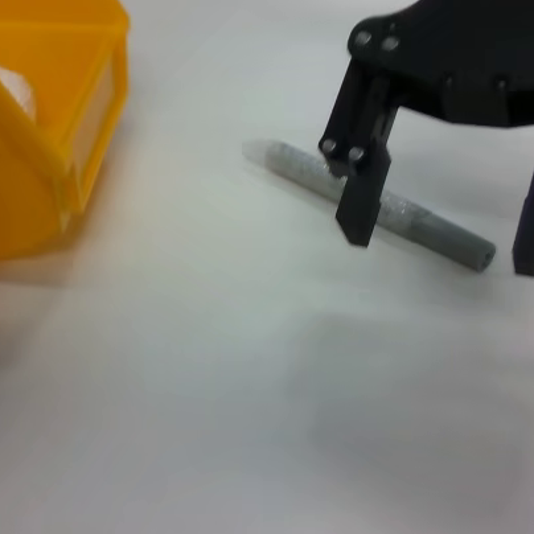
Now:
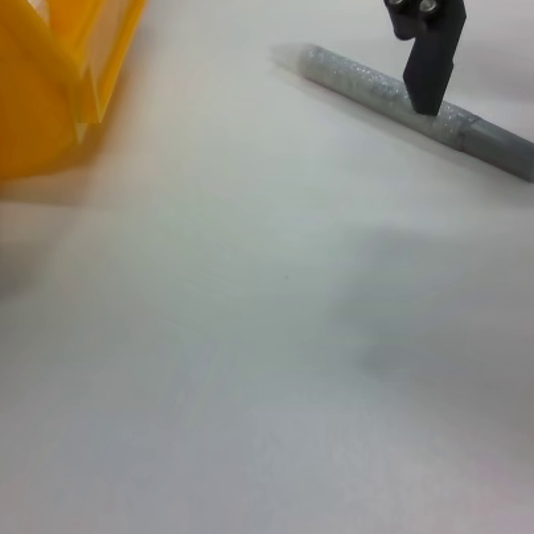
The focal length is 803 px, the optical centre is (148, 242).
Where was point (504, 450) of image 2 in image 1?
[450, 520]
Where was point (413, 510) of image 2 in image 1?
out of view
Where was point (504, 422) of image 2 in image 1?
[450, 494]
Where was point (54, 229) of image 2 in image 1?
[38, 309]
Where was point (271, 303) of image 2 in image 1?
[239, 381]
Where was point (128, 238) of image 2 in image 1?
[107, 318]
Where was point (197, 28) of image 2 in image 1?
[174, 122]
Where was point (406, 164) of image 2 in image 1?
[363, 252]
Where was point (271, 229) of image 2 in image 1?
[239, 311]
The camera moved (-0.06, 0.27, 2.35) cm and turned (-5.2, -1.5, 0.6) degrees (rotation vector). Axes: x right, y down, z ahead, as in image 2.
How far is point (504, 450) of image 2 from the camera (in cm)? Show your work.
Match in image 1: (450, 520)
Lens distortion: small
With the camera's turn undone = (450, 520) rotated by (5.2, 1.5, -0.6) degrees = (468, 440)
Shift in x = 468 - 504 = -36 px
Pixels from centre = 468 - 148 = 320 px
Depth = (focal length × move right - pixels from centre × move ahead) / shift = (803 × (-0.06) - 320 × 2.35) / (-36) = (-48.18 - 752) / (-36) = -800.18 / (-36) = 22.2 cm
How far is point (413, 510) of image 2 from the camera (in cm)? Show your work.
Match in image 1: out of view, so can't triangulate
Estimated depth ≈ 21.3 cm
